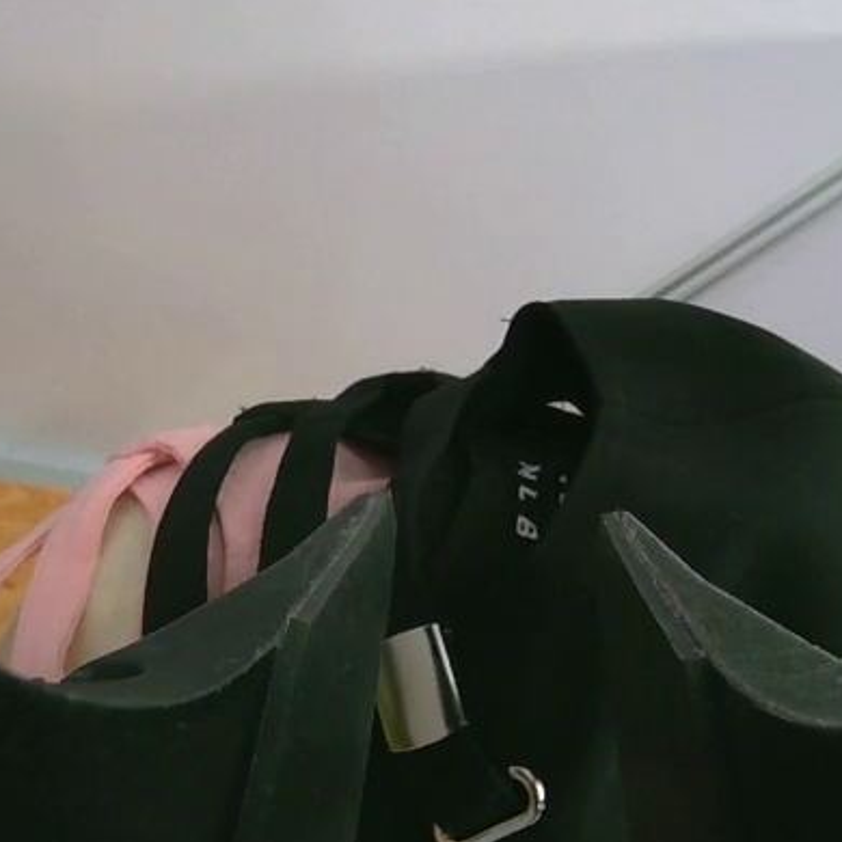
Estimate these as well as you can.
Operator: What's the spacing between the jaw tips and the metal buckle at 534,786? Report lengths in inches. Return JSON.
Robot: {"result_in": 1.9}
